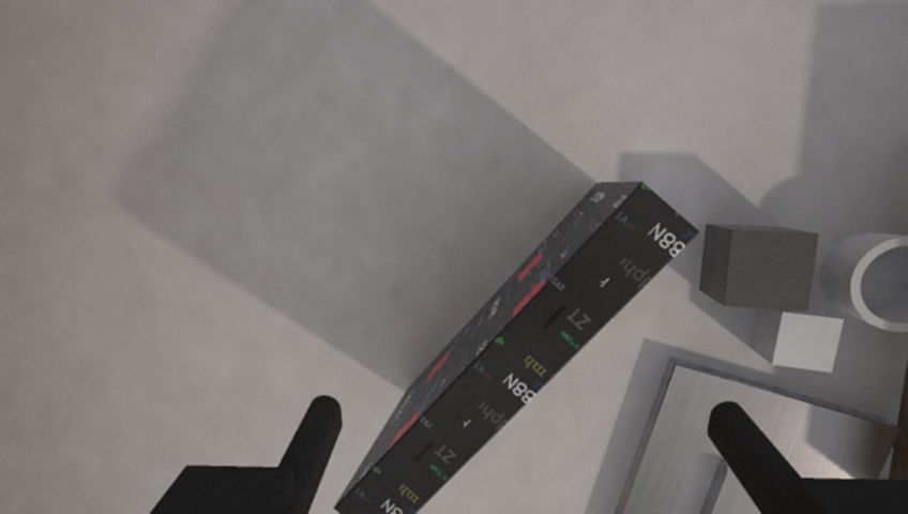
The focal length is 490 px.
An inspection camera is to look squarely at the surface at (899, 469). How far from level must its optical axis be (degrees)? 0
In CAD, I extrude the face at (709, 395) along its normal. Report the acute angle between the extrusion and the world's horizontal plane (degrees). 90
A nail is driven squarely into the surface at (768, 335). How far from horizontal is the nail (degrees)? 0
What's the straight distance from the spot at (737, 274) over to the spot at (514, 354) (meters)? 0.121
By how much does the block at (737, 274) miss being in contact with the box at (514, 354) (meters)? 0.037
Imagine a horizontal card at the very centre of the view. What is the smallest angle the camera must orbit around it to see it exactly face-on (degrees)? 13
